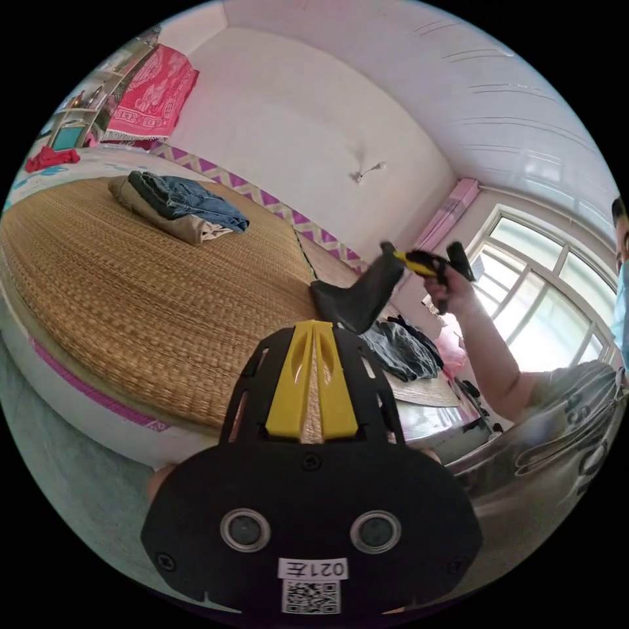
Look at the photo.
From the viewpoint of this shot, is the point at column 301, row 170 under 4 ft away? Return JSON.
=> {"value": false}
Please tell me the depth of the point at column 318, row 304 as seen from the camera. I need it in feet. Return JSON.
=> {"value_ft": 2}
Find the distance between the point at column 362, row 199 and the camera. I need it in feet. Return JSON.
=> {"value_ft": 9}
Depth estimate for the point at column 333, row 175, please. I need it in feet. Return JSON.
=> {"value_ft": 8}
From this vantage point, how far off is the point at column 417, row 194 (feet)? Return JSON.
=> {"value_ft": 9}
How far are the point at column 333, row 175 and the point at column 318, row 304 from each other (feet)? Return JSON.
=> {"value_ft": 9}
